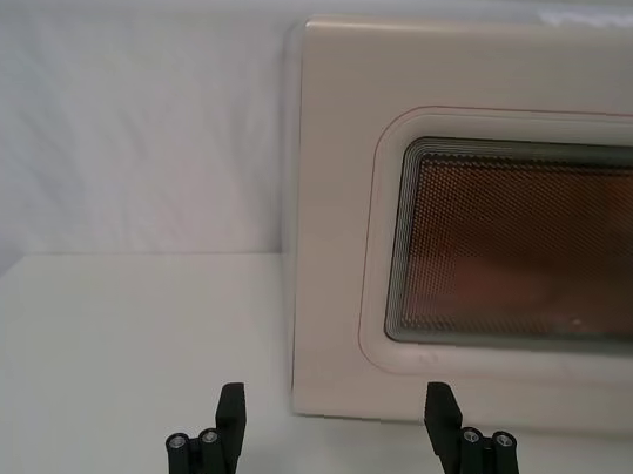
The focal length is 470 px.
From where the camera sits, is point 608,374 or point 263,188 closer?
point 608,374

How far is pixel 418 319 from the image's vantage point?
290 mm

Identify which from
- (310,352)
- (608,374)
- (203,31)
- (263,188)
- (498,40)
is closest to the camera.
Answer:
(498,40)

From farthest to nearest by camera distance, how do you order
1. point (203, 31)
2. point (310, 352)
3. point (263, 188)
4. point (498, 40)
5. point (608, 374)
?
point (263, 188) > point (203, 31) > point (608, 374) > point (310, 352) > point (498, 40)

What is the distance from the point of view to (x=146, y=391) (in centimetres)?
34.1

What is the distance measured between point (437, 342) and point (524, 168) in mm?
118

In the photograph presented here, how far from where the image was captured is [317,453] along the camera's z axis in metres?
0.294

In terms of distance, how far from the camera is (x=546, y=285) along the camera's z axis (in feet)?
0.947

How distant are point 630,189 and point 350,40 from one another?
0.181 metres

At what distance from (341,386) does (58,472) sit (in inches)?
7.04

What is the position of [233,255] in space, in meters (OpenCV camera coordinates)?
(-0.100, 0.022, 0.559)

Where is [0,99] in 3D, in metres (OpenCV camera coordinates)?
(-0.324, -0.142, 0.469)

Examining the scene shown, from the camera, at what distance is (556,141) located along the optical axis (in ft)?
0.813

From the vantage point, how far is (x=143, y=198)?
1.746 feet

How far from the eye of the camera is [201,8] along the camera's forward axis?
1.499ft

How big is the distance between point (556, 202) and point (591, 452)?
167 mm

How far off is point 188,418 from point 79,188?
0.321 meters

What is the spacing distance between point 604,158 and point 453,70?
0.337 ft

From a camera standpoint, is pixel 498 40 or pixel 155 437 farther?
pixel 155 437

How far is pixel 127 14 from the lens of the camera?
0.451 m

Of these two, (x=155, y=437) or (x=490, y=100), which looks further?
(x=155, y=437)

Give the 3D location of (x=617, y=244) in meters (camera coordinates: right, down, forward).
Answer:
(0.180, 0.005, 0.280)

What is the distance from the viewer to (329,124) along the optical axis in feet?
0.760
